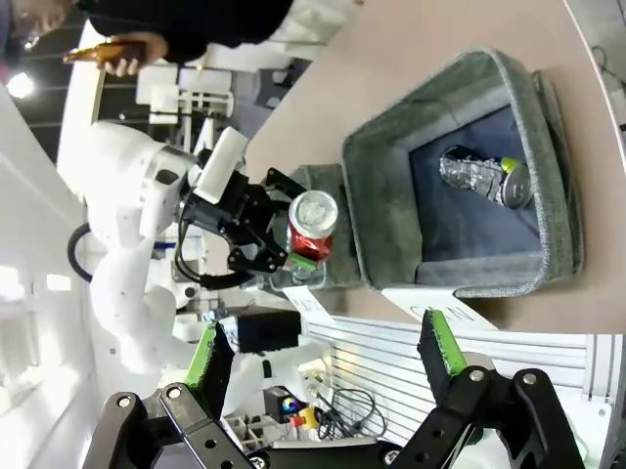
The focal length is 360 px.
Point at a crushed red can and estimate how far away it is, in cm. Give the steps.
Position in the image: (314, 212)
Opposite edges: (290, 220), (334, 229)
Size in the image = √((334 − 290)² + (229 − 220)²) = 45 px
Actual size ≈ 4.9 cm
Distance from the camera = focal length × actual size / size in the image = 360 × 4.9 / 45 = 39.2 cm
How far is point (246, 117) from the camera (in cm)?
397.8
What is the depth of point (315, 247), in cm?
40.6
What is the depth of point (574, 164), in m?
0.282
